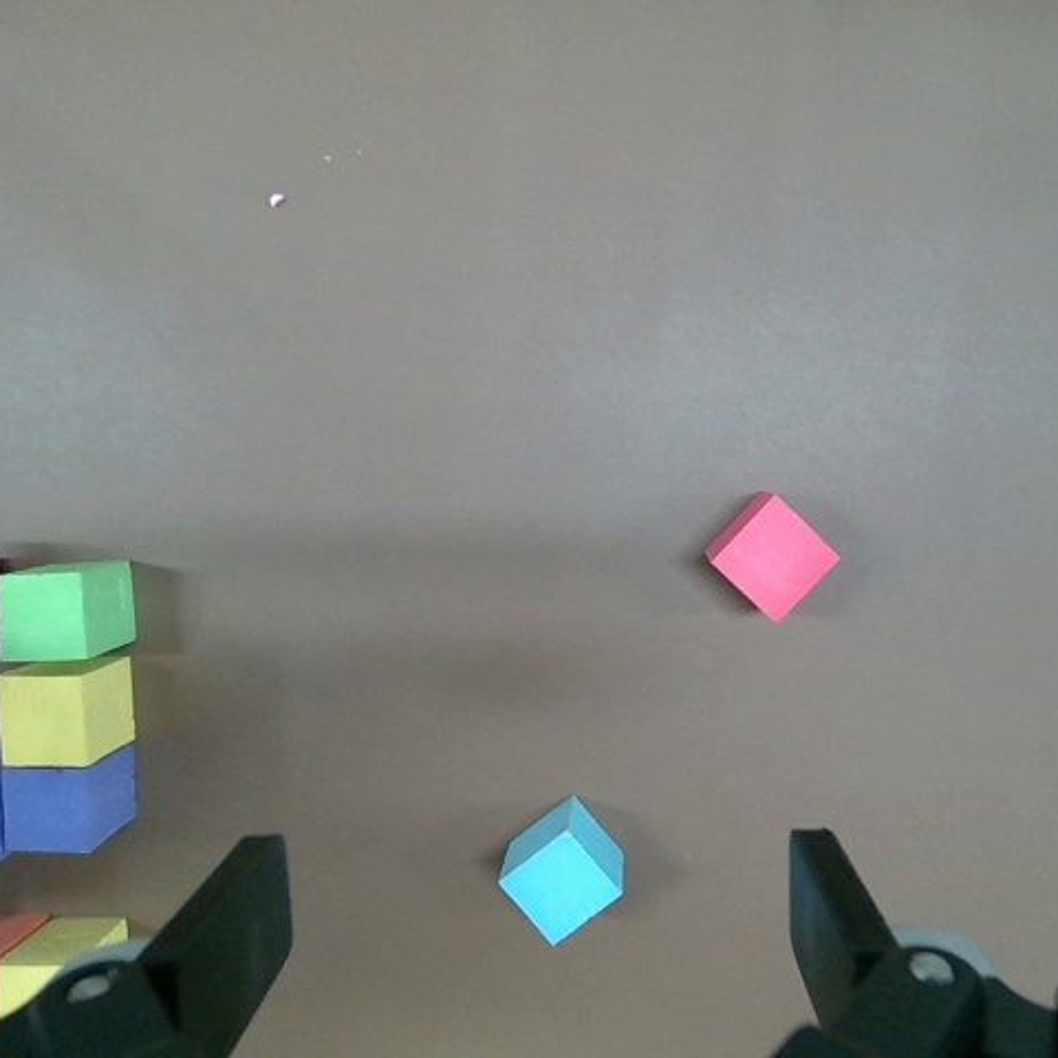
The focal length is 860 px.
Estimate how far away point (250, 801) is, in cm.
63.1
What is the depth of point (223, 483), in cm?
61.1
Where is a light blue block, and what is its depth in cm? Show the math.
Position in the image: (560, 876)
Edges: (518, 907), (607, 836)
Size in the image = sqrt((607 - 518)**2 + (907 - 836)**2) = 114 px
Actual size ~ 7.8 cm
Distance = focal length * actual size / size in the image = 860 * 7.8 / 114 = 58.8 cm
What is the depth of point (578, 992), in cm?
63.5
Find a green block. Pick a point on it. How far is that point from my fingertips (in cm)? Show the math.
Where the fingertips would meet: pixel (541, 843), depth ~ 16.4 cm
Green block: pixel (60, 611), depth ~ 55.3 cm
Forward = object depth - fingertip depth = 55.3 - 16.4 = 38.9 cm
Right of the fingertips ~ -34.1 cm
Down from the fingertips ~ -0.8 cm
Total distance = sqrt(forward**2 + right**2 + down**2) = sqrt(38.9**2 + (-34.1)**2 + (-0.8)**2) = 51.7 cm
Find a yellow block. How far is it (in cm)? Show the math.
Position in the image: (67, 710)
Edges: (61, 663), (71, 764)
Size in the image = sqrt((71 - 61)**2 + (764 - 663)**2) = 101 px
Actual size ~ 6.8 cm
Distance = focal length * actual size / size in the image = 860 * 6.8 / 101 = 57.9 cm
